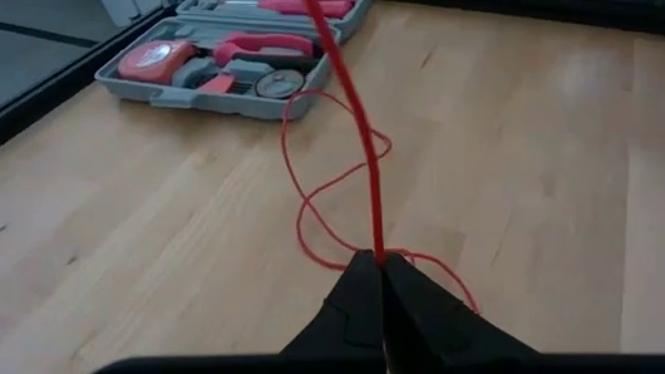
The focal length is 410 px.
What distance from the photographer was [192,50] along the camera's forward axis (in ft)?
1.289

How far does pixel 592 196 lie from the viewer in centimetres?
25.4

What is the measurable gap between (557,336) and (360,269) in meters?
0.160

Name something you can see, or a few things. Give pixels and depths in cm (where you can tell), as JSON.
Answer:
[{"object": "grey tool case", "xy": [244, 48], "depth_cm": 40.1}, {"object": "red wire", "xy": [379, 251]}, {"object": "table", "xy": [318, 211], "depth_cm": 27.0}]

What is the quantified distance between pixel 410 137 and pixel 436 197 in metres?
0.064

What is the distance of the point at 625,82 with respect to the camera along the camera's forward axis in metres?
0.331

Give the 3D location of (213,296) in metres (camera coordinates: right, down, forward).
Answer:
(-0.068, 0.064, 0.234)

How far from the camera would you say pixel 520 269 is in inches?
8.86

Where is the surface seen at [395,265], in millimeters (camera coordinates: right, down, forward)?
(15, 18, 95)

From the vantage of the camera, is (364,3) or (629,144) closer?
(629,144)

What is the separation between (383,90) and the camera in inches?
14.05

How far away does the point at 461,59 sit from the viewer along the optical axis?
0.378 meters

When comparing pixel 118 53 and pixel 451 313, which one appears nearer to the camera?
pixel 451 313

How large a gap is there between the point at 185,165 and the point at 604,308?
29.0cm

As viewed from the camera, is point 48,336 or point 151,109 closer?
point 48,336

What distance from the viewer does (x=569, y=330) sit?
198 mm

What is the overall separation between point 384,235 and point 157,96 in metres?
0.228

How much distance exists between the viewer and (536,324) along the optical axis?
0.203m
